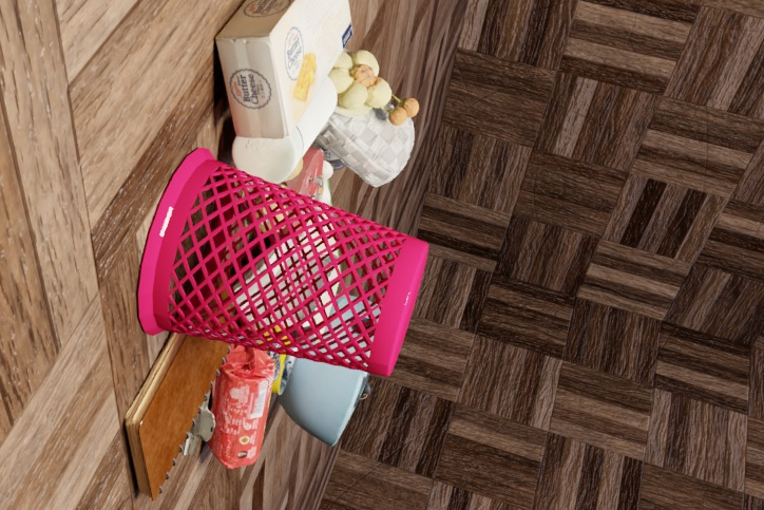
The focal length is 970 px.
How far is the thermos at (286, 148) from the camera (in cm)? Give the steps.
Edges: (233, 165), (337, 96)
Actual span across the line of sight ≈ 13.4 cm
Apparent span = √((337 − 233)² + (165 − 96)²) = 125 px
Depth = focal length × actual span / apparent span = 970 × 13.4 / 125 = 104.0 cm
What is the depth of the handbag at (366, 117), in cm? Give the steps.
Edges: (374, 55), (351, 170)
Actual span across the line of sight ≈ 14.6 cm
Apparent span = √((374 − 351)² + (170 − 55)²) = 117 px
Depth = focal length × actual span / apparent span = 970 × 14.6 / 117 = 121.0 cm
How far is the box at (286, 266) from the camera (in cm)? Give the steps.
Edges: (232, 286), (340, 286)
Actual span across the line of sight ≈ 13.5 cm
Apparent span = 340 − 232 = 108 px
Depth = focal length × actual span / apparent span = 970 × 13.5 / 108 = 121.2 cm
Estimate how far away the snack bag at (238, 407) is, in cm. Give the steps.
Edges: (250, 347), (227, 468)
Actual span across the line of sight ≈ 15.7 cm
Apparent span = √((250 − 227)² + (468 − 347)²) = 123 px
Depth = focal length × actual span / apparent span = 970 × 15.7 / 123 = 123.8 cm
